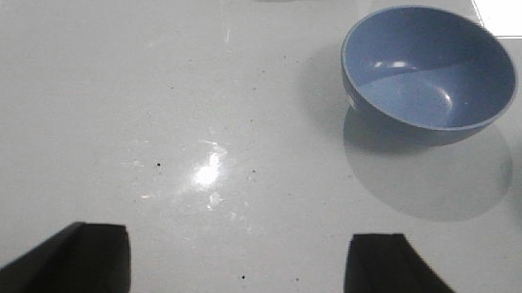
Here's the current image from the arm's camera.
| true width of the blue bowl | 132 mm |
